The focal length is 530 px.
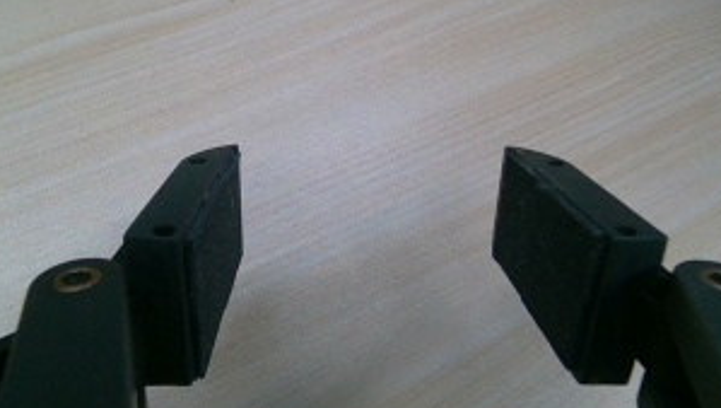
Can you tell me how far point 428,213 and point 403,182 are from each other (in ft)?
0.035

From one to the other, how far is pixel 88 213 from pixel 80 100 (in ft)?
0.111

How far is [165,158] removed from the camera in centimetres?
13.2

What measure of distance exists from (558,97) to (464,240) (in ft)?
0.193

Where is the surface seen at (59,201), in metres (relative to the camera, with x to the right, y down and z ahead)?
(-0.073, -0.001, 0.123)

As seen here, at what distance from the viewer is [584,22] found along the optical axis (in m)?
0.176

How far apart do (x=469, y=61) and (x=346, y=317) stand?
88 millimetres

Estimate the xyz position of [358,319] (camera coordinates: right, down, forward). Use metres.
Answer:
(-0.001, 0.027, 0.121)

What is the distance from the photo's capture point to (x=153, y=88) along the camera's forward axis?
14.0 centimetres

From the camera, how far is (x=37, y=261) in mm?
116

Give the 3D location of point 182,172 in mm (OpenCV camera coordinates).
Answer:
(-31, -5, 89)

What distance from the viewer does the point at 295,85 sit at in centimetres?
14.8

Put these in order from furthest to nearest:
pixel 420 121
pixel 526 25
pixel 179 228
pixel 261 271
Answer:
pixel 526 25 → pixel 420 121 → pixel 261 271 → pixel 179 228

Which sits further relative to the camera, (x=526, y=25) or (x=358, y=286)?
(x=526, y=25)

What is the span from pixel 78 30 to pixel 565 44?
149 mm

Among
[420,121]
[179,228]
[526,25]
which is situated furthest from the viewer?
[526,25]

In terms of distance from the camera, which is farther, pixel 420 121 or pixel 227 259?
pixel 420 121

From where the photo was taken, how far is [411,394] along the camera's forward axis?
0.116 m

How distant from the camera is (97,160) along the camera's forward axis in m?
0.129

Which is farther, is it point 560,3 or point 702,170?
point 560,3

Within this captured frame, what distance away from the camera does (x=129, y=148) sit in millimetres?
132

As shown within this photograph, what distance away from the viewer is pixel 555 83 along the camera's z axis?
162 millimetres

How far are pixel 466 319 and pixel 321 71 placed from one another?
0.261 feet
